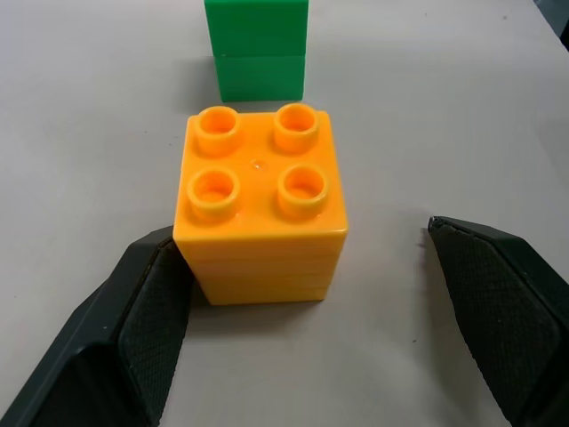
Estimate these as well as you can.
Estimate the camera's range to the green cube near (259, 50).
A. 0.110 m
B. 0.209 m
A
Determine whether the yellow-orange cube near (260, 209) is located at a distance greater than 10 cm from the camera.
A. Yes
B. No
B
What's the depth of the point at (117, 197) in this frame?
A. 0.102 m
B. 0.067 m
A
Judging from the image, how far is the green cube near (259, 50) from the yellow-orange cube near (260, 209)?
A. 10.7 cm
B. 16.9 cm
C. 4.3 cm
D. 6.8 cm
D
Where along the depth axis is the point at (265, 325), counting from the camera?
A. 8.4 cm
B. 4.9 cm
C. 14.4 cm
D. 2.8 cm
A
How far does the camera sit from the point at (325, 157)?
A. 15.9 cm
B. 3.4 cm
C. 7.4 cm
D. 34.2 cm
C
